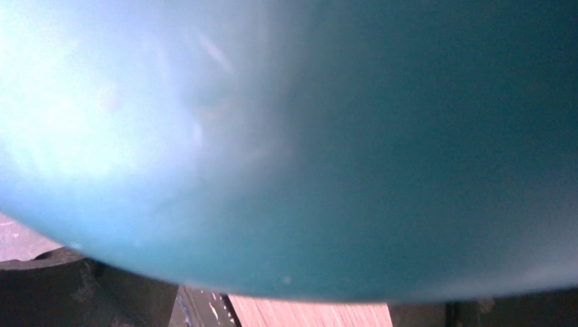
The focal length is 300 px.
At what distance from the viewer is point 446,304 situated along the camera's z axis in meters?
0.077

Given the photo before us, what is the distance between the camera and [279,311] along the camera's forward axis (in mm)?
325

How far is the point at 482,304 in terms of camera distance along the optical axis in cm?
6.3

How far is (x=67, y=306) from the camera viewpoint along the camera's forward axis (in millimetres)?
63

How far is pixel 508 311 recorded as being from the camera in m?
0.058

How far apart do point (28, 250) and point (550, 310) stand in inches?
23.97

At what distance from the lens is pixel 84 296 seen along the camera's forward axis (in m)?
0.068

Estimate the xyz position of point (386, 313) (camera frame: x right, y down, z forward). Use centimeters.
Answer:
(9.9, 14.2, 28.6)

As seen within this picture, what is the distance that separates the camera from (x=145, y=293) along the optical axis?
0.098 metres

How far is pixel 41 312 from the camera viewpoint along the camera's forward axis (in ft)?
0.192

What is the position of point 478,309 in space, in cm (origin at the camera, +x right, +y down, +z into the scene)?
(4.3, 3.2, 6.5)

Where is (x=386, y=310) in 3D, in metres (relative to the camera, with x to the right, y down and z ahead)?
(0.099, 0.140, 0.285)

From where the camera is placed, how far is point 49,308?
0.059m
